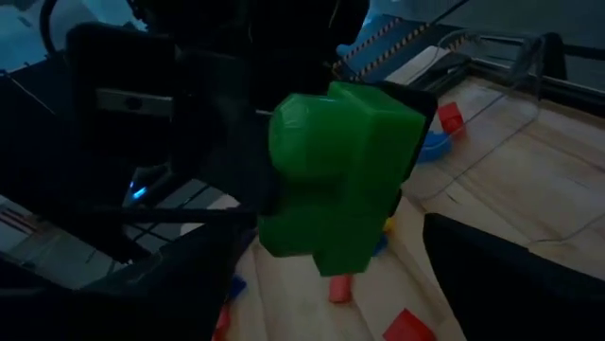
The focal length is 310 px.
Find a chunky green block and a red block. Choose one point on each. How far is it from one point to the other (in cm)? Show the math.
Chunky green block: pixel (345, 134), depth ≈ 8.8 cm
Red block: pixel (338, 287), depth ≈ 40.6 cm
Gap in the image plane ≈ 16.7 cm
Depth gap = 40.6 - 8.8 = 31.8 cm
Distance = sqrt(gap in the image plane^2 + depth gap^2) = sqrt(16.7^2 + 31.8^2) = 35.9 cm
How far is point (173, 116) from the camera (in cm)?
13.9
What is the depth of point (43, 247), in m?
3.807
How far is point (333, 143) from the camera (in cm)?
8.8
